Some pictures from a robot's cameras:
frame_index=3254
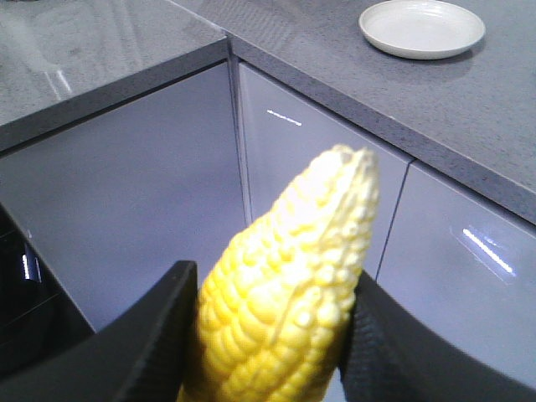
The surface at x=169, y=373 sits 74 mm from the camera.
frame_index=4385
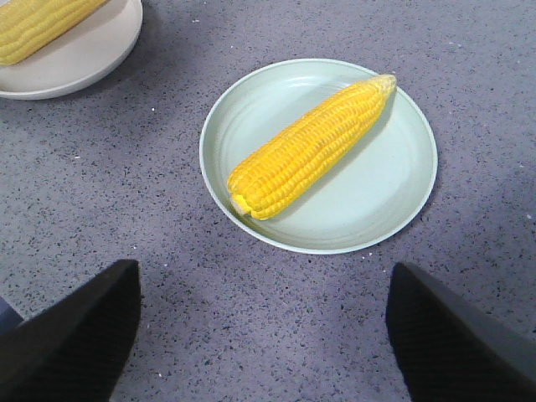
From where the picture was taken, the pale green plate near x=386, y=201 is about 316 mm away.
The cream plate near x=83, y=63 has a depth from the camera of 396 mm.
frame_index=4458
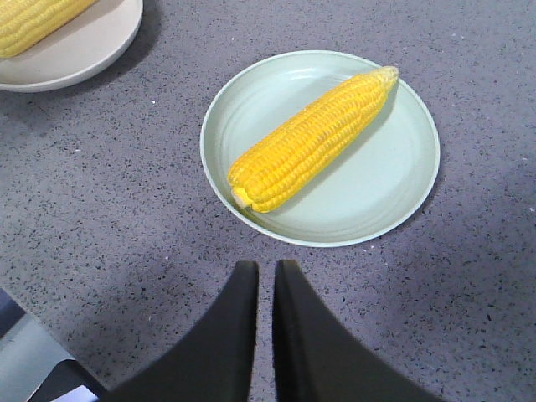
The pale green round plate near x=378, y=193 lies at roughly 320 mm from the camera.
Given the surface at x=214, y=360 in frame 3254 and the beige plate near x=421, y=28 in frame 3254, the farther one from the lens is the beige plate near x=421, y=28 in frame 3254.
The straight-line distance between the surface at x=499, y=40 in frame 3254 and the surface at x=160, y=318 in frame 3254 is 780 mm.
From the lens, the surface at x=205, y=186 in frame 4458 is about 329 mm away.
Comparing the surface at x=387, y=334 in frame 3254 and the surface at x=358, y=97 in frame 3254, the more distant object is the surface at x=358, y=97 in frame 3254.
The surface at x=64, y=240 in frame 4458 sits 311 mm from the camera.
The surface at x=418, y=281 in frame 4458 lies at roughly 291 mm from the camera.
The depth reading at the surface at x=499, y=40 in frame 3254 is 694 mm.
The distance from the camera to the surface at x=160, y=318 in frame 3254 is 83 mm.
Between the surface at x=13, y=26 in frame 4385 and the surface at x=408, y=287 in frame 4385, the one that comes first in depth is the surface at x=408, y=287 in frame 4385.
